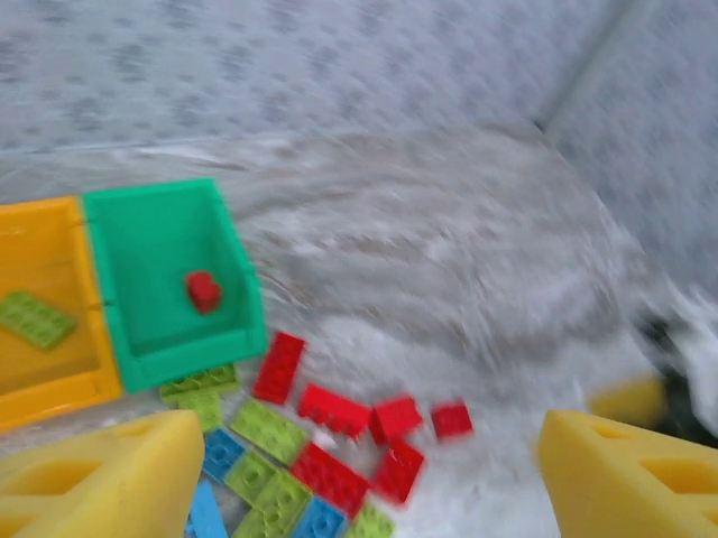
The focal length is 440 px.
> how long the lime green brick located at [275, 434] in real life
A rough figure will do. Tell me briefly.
Roughly 6 cm.
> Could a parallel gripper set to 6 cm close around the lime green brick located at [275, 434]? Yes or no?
Yes
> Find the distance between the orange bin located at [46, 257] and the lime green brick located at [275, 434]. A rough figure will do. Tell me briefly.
28 cm
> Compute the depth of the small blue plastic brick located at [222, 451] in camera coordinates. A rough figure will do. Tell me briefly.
36 cm.
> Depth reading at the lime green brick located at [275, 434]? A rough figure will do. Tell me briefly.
Its depth is about 38 cm.
